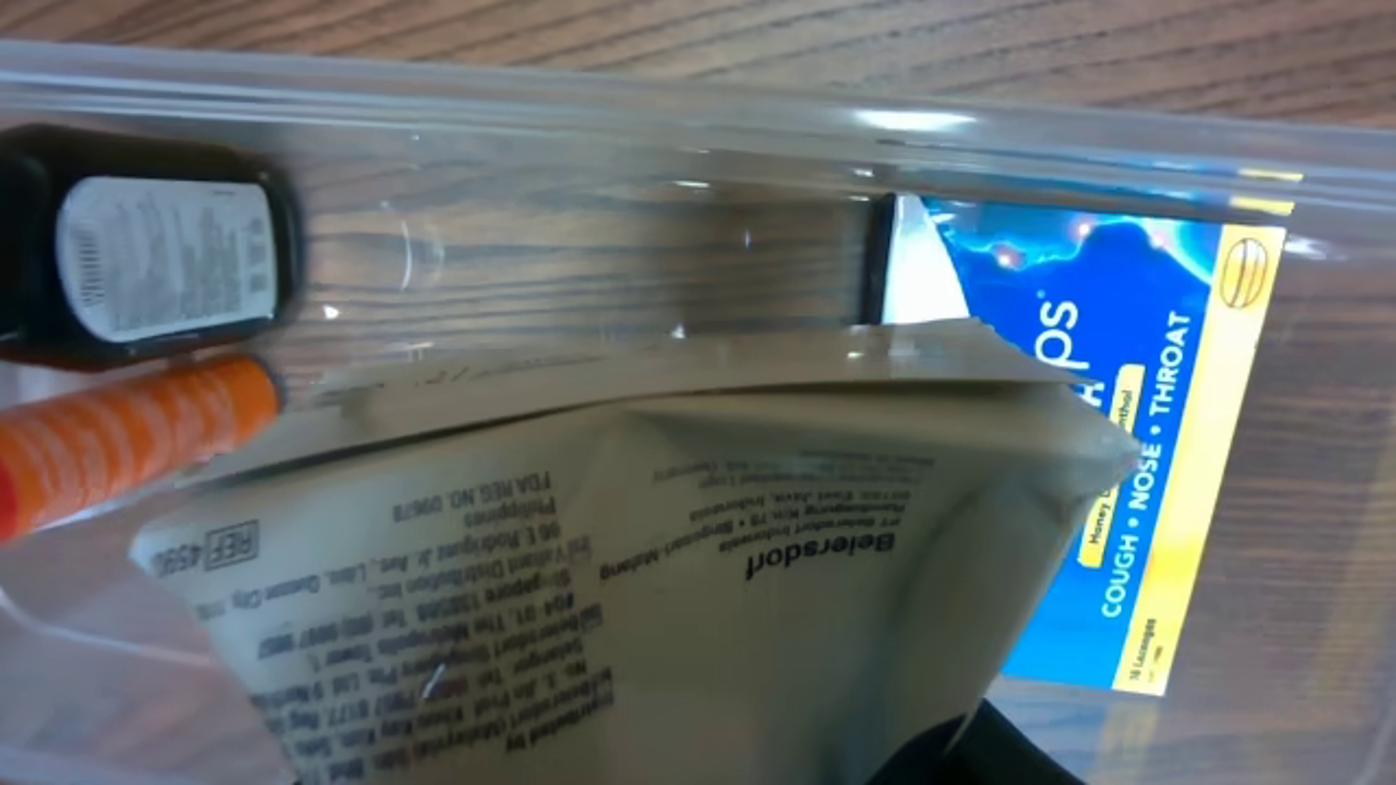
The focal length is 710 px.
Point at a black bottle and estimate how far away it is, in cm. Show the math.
Position in the image: (151, 249)
Opposite edges: (152, 140), (152, 356)
Span in the image = 356 - 140 = 216 px
True span: about 5.0 cm
Depth = focal length * true span / span in the image = 710 * 5.0 / 216 = 16.4 cm
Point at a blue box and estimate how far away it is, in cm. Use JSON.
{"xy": [1113, 393], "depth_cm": 15.5}
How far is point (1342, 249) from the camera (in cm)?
17.2
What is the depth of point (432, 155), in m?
0.20
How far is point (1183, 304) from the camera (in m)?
0.15
